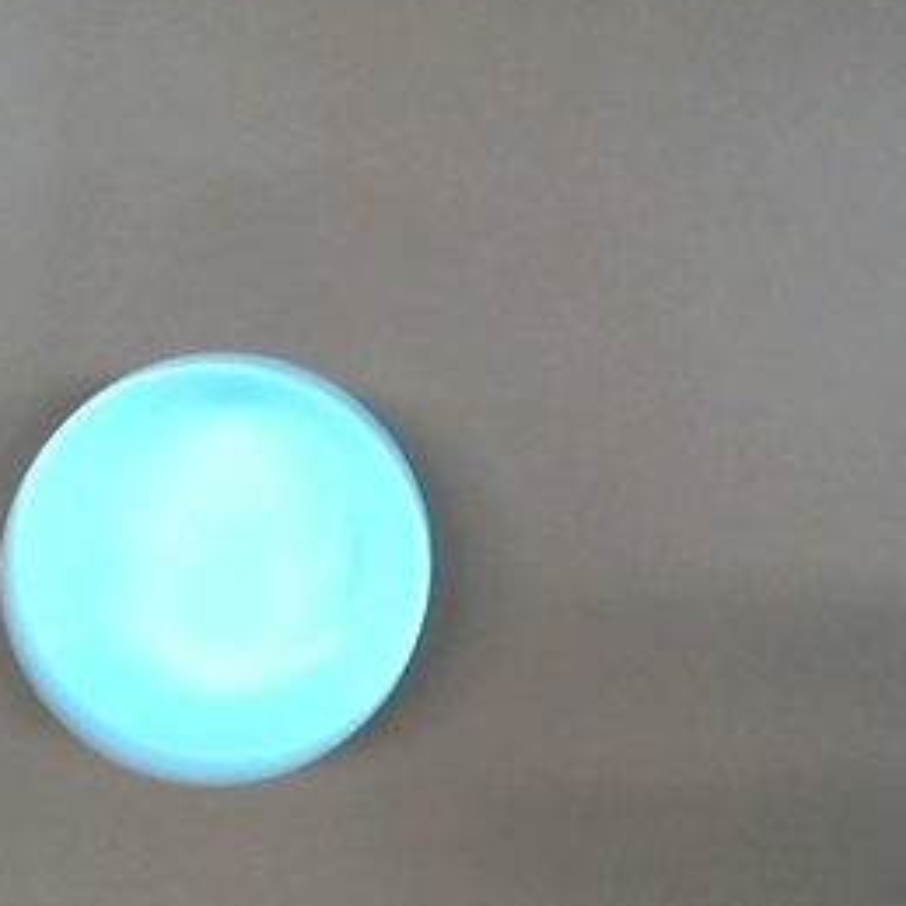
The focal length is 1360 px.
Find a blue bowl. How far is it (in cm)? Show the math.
Pixel: (218, 561)
Opposite edges: (122, 759), (314, 374)
Size in pixels = √((314 - 122)² + (759 - 374)²) = 430 px
Real size ≈ 12.5 cm
Depth = focal length × real size / size in pixels = 1360 × 12.5 / 430 = 39.5 cm
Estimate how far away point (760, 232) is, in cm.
42.4
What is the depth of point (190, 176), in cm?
41.6
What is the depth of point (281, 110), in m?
0.415
